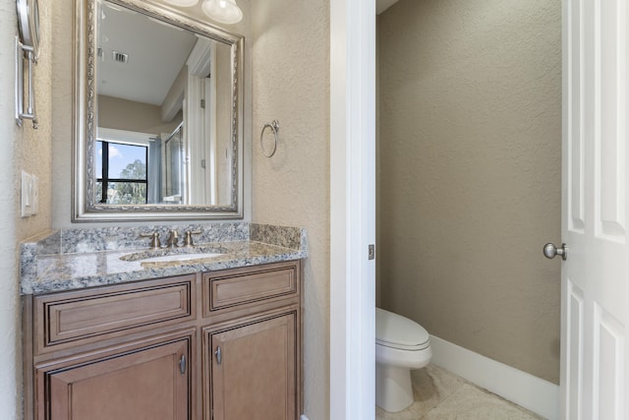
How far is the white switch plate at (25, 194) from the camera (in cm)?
83.1
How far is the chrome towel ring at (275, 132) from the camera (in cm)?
158.8
